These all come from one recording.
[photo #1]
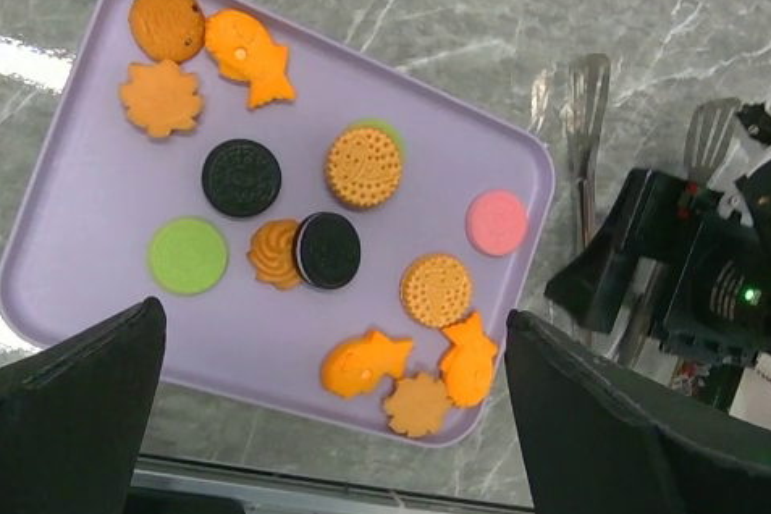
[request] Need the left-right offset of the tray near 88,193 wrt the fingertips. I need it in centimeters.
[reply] 15 cm to the left.
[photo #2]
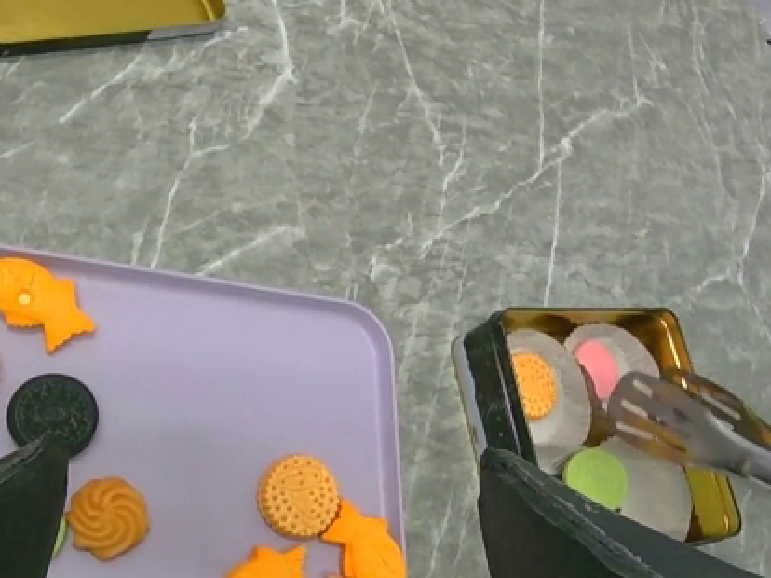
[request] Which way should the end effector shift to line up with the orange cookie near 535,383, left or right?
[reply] Right.
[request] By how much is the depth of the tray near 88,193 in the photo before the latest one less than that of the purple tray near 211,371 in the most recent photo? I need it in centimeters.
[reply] 8 cm.
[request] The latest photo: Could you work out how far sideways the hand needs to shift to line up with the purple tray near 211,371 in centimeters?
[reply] 5 cm to the left.
